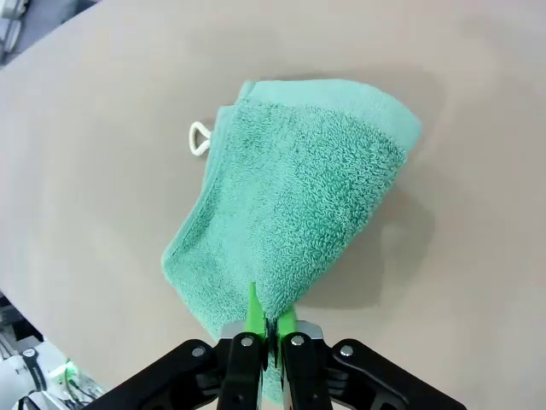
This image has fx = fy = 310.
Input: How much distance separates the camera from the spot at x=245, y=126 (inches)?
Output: 7.8 in
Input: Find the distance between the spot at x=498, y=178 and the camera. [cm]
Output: 17.8 cm
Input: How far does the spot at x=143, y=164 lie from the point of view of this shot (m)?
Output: 0.301 m
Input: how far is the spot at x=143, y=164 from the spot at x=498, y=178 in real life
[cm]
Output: 32.2 cm
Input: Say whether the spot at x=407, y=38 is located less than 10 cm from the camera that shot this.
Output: no
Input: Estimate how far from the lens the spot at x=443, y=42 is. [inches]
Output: 7.1 in
